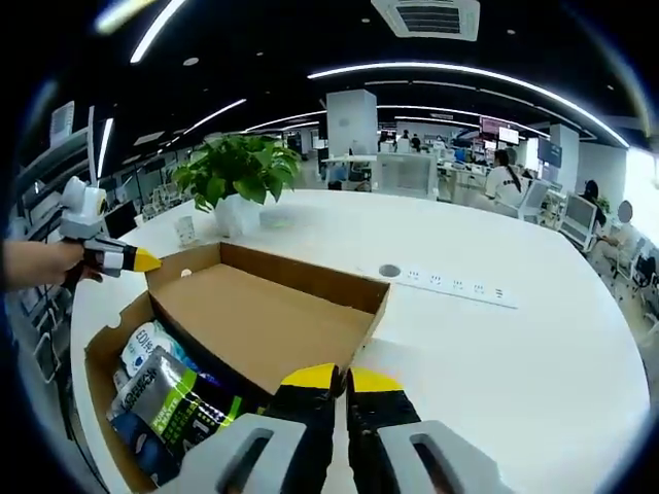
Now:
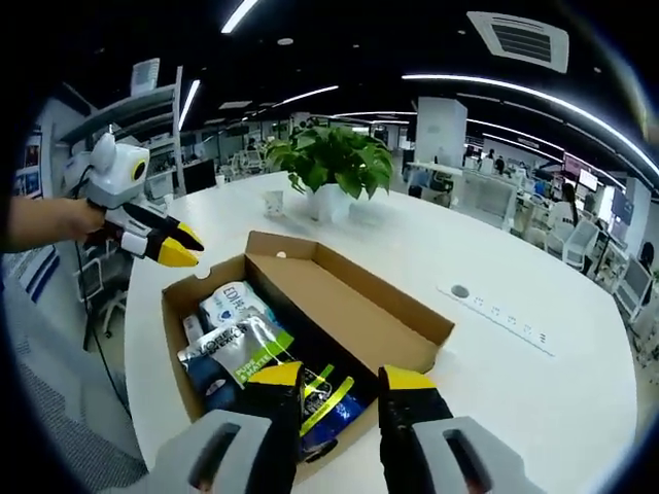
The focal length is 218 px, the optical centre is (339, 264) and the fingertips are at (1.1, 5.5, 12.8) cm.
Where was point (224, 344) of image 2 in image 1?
[140, 394]
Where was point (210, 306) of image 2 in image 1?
[126, 355]
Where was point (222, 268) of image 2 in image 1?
[130, 311]
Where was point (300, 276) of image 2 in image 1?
[206, 286]
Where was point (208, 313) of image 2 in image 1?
[125, 363]
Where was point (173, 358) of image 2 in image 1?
[101, 420]
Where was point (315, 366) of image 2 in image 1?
[218, 403]
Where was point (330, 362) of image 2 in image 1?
[236, 395]
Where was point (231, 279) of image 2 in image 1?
[142, 321]
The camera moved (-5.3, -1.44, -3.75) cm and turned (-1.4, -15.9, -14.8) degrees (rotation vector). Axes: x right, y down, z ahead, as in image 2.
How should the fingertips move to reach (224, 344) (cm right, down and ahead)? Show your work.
In image 1: (140, 394)
Lens distortion: too large to triangulate
Estimated depth ≈ 20.1 cm
Right of the camera ≈ -12.4 cm
Down from the camera ≈ 8.7 cm
Offset = (right, down, depth) - fingertips = (-12.4, 8.7, 20.1) - (1.1, 5.5, 12.8) = (-13.5, 3.2, 7.3) cm
Between the fingers? no
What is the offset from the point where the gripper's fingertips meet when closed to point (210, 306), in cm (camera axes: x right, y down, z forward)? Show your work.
In image 1: (126, 355)
Lens distortion: too large to triangulate
Estimated depth ≈ 25.9 cm
Right of the camera ≈ -17.8 cm
Down from the camera ≈ 5.8 cm
Offset = (right, down, depth) - fingertips = (-17.8, 5.8, 25.9) - (1.1, 5.5, 12.8) = (-18.9, 0.3, 13.1) cm
Between the fingers? no
